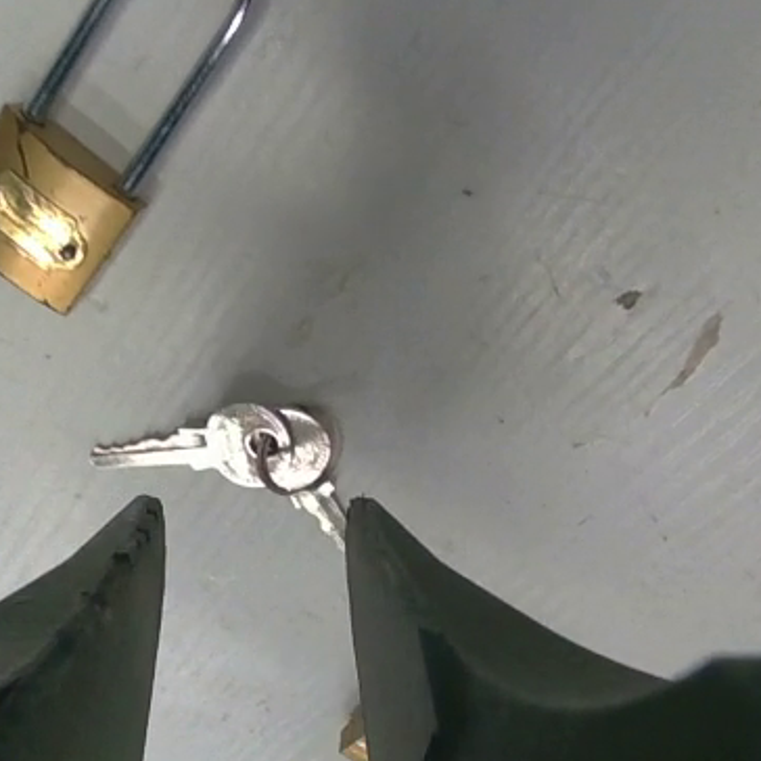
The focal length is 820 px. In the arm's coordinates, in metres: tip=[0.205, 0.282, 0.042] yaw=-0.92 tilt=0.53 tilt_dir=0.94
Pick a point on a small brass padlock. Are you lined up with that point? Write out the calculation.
Small brass padlock: at (40, 208)
Going straight down, the gripper lands at: (273, 469)
Gap right in the image: about -0.041 m
Gap up in the image: about 0.052 m
Image right, in the arm's axes = (cos(yaw), sin(yaw)) = (cos(-0.92), sin(-0.92)) = (0.606, -0.796)
Image up, in the arm's axes = (-sin(yaw), cos(yaw)) = (0.796, 0.606)
Move = gap right * image right + gap up * image up = -0.041 * (0.606, -0.796) + 0.052 * (0.796, 0.606) = (0.017, 0.064) m
New position = tip + move = (0.205, 0.282) + (0.017, 0.064) = (0.222, 0.346) m
Distance to move = sqrt(0.017^2 + 0.064^2) = 0.066 m
Lined up (within 0.02 m)? 0.066 >= 0.02, so no
